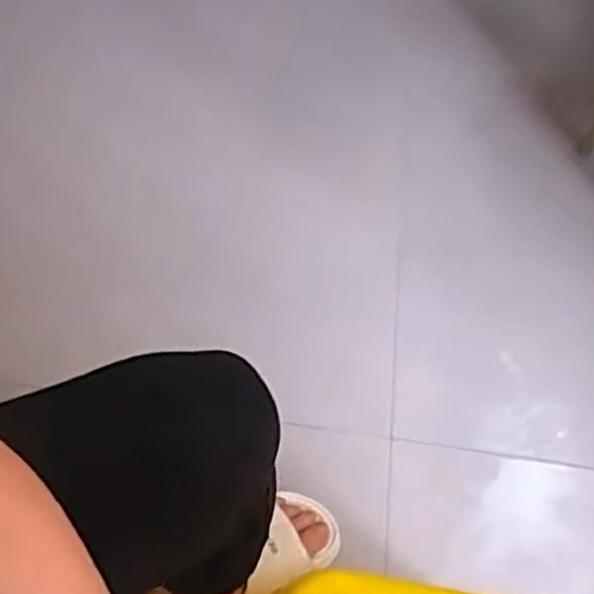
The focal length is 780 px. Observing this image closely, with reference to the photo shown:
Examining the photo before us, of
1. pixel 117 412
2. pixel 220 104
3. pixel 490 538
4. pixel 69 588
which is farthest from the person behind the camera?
pixel 220 104

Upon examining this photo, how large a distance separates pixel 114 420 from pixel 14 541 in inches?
4.94

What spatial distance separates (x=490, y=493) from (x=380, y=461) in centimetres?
12.4

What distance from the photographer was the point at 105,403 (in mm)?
466

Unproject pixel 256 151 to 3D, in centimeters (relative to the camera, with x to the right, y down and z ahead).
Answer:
(-7.3, -25.0, 135.2)

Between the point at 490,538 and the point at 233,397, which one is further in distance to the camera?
the point at 490,538

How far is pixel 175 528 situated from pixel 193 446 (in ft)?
0.180

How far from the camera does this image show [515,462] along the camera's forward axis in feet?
2.964

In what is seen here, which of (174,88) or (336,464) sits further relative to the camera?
(174,88)

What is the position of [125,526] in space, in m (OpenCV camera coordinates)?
(-0.108, 0.144, 0.479)

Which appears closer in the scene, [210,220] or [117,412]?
[117,412]

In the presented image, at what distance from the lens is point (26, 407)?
0.454 metres

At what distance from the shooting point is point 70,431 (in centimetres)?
46.2

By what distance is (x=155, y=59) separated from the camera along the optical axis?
1385 millimetres

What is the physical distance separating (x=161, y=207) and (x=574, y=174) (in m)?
0.688

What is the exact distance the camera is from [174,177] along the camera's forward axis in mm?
1393

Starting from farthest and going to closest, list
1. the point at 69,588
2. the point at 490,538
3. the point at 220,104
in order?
the point at 220,104
the point at 490,538
the point at 69,588

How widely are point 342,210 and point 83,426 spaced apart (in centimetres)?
91.5

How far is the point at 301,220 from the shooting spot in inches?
52.87

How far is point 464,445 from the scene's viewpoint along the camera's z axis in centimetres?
90.6

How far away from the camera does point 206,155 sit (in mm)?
1372

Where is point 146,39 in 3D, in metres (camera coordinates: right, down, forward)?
(-0.272, -0.461, 1.391)

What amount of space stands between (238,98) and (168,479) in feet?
3.214
